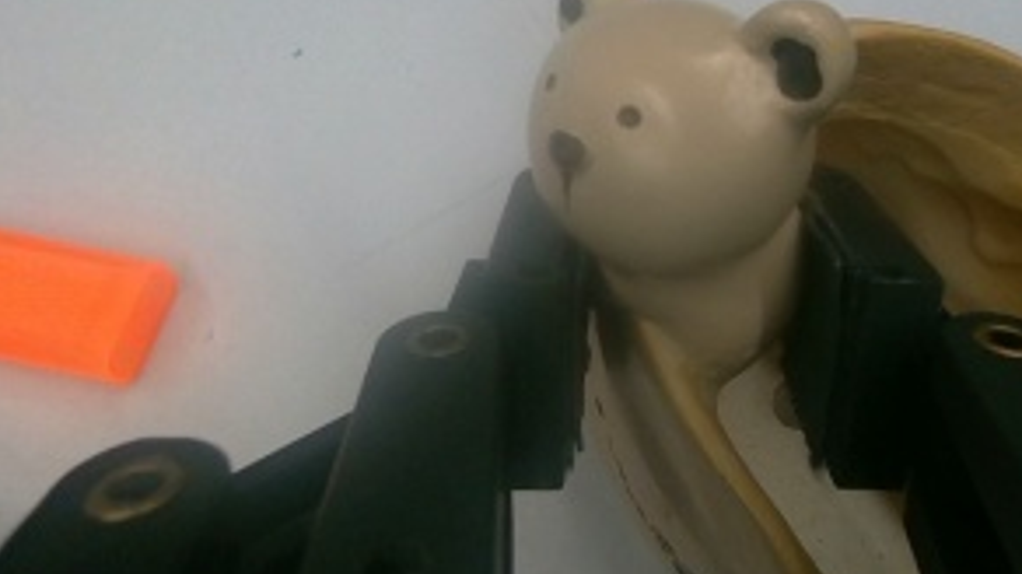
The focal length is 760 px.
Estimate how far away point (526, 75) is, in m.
0.185
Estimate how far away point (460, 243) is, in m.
0.165
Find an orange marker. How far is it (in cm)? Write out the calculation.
Position in the image: (15, 295)
Opposite edges: (4, 360), (29, 236)
Apparent span = sqrt((29 - 4)^2 + (360 - 236)^2) = 126 px
Real span ≈ 2.3 cm
Distance from the camera = focal length * real span / apparent span = 760 * 2.3 / 126 = 13.9 cm
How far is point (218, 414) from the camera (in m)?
0.148
